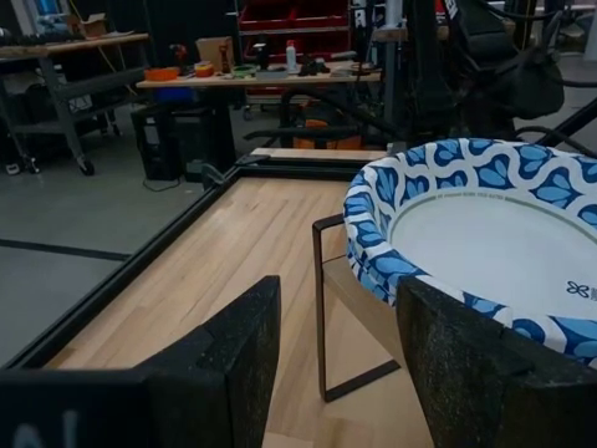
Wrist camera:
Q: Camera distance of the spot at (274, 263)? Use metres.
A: It's 0.557 metres away.
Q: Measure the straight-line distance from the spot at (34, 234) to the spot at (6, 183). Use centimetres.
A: Just about 126.8 centimetres.
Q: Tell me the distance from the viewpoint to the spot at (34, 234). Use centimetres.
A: Roughly 259.3 centimetres.
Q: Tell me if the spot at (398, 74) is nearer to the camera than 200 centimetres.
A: No.
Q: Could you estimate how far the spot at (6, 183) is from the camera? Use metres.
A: It's 3.480 metres away.
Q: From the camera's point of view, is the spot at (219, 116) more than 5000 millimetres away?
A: No.
